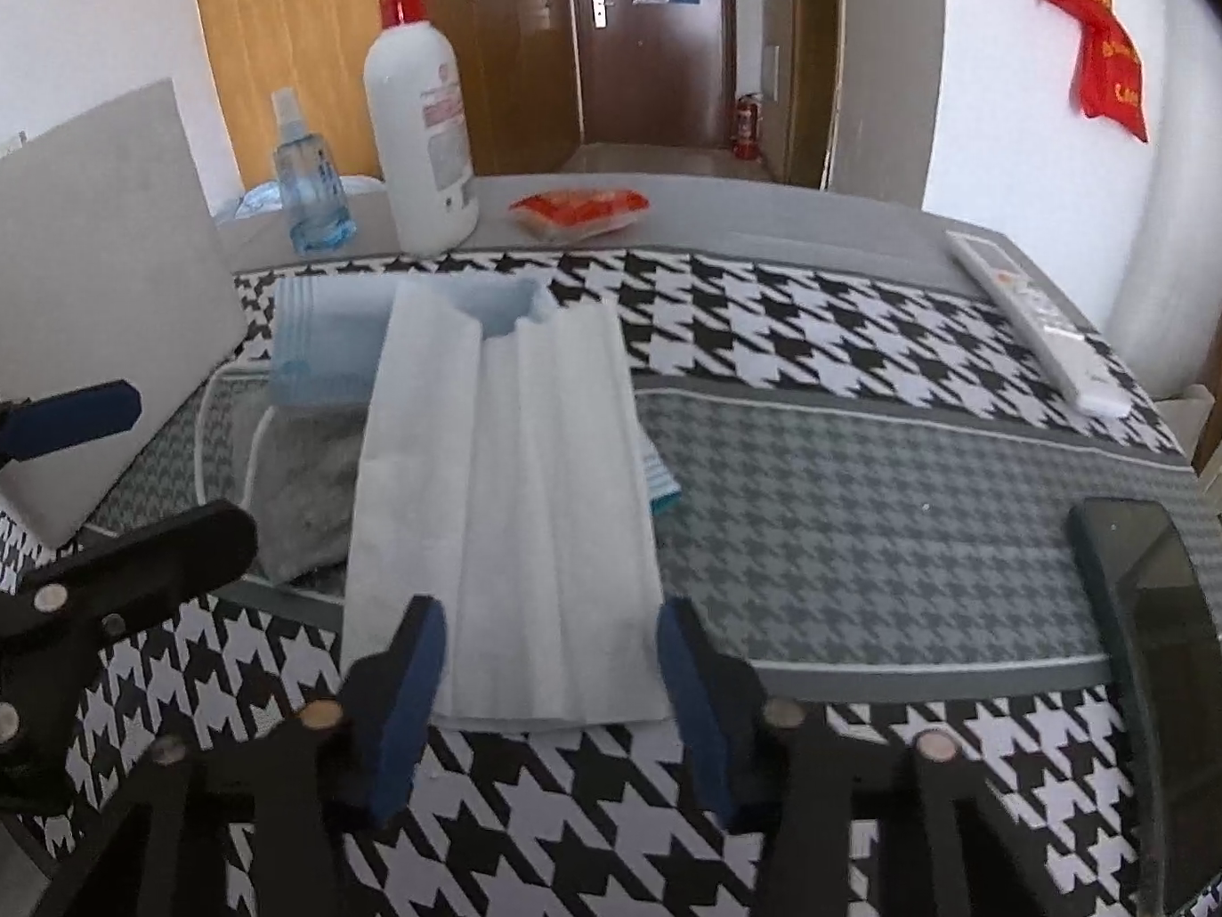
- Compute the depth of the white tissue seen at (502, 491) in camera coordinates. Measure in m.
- 0.142 m.
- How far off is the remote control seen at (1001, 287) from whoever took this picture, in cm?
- 22.8 cm.
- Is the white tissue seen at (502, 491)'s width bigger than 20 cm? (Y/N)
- N.
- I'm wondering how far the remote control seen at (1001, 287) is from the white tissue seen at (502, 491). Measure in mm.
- 316 mm.
